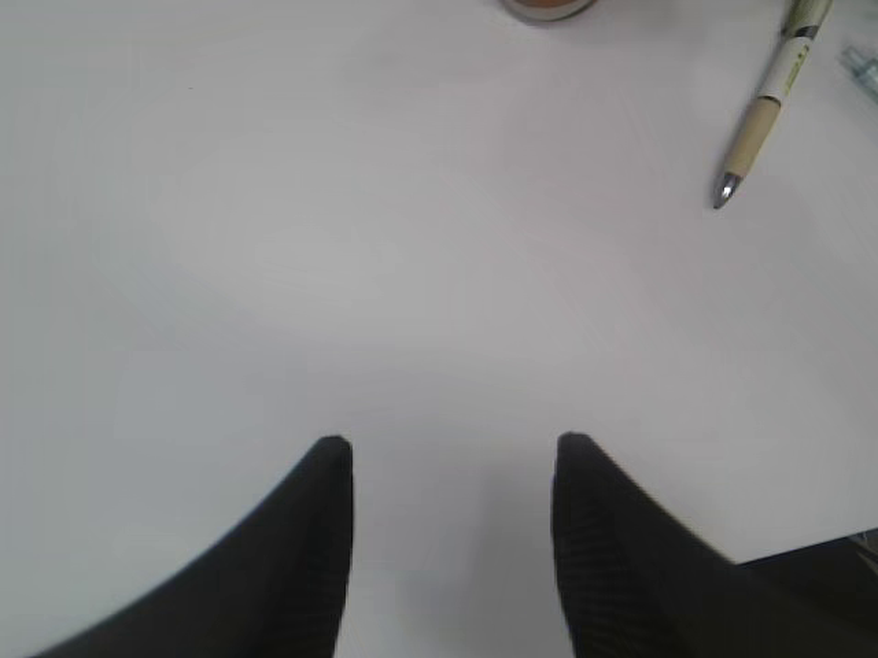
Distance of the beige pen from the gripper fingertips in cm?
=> 24.1
